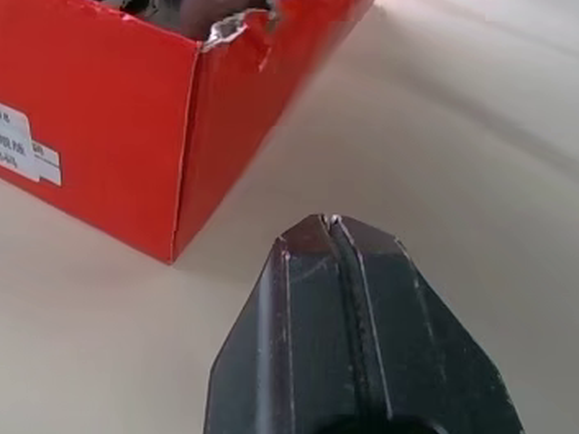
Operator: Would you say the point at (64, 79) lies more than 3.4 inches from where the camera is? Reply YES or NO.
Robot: YES
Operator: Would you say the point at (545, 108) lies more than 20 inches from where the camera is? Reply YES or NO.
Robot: NO
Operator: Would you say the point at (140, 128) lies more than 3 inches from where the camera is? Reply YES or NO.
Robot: YES
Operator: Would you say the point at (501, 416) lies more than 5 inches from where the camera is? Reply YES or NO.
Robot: NO
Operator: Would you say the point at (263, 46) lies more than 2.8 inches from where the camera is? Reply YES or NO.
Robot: YES
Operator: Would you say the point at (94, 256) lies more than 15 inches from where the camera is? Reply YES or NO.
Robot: NO
